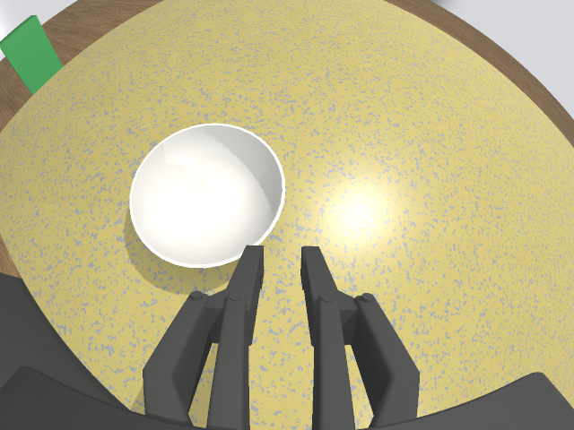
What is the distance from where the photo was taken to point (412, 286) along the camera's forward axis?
0.271m

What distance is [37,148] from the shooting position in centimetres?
28.9

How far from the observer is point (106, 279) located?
0.782 feet

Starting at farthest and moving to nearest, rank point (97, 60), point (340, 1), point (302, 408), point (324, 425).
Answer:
point (340, 1)
point (97, 60)
point (302, 408)
point (324, 425)

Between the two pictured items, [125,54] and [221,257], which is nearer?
[221,257]

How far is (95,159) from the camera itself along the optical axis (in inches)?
11.46

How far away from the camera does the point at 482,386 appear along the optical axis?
0.225 m

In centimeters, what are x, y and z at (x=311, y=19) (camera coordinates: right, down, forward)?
(5.6, -44.7, 47.0)

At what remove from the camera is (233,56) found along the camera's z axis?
0.388 metres

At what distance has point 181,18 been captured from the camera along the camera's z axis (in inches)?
17.41

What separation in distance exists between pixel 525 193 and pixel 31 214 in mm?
856

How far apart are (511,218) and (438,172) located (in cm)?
17.6

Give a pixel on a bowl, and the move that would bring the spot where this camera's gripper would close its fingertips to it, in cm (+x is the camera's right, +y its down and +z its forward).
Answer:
(206, 195), offset (-8.9, -4.8, 13.7)

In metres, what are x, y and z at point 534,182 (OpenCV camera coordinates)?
(0.533, -0.071, 0.372)

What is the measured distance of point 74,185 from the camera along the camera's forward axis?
27.4 cm

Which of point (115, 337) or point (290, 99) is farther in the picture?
point (290, 99)

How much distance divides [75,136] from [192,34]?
304 millimetres

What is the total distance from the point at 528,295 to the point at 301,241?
39.7cm
